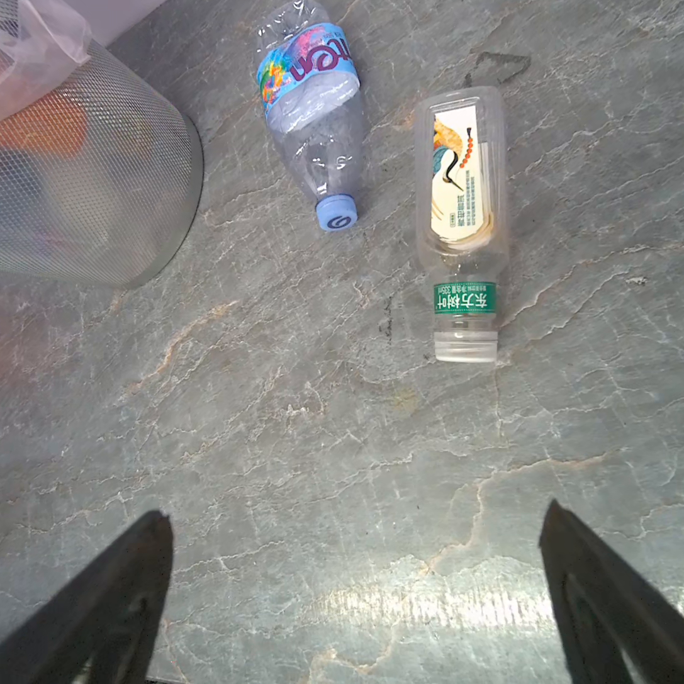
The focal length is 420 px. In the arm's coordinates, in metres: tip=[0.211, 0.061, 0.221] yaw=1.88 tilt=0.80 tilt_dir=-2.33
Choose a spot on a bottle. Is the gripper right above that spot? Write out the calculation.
Bottle: pixel (306, 63)
Going straight down, the gripper lands at: (499, 446)
Offset right in the picture ≈ -0.129 m
Offset up in the picture ≈ 0.280 m
Picture right, in the arm's axes = (cos(yaw), sin(yaw)) = (cos(1.88), sin(1.88)) = (-0.304, 0.953)
Picture up, in the arm's axes = (-sin(yaw), cos(yaw)) = (-0.953, -0.304)
Move = offset right × picture right + offset up × picture up = -0.129 × (-0.304, 0.953) + 0.280 × (-0.953, -0.304) = (-0.228, -0.208) m
Target = tip + move = (0.211, 0.061) + (-0.228, -0.208) = (-0.017, -0.147) m
Distance to move = √((-0.228)² + (-0.208)²) = 0.309 m
Lined up (within 0.02 m)? 0.309 ≥ 0.02, so no
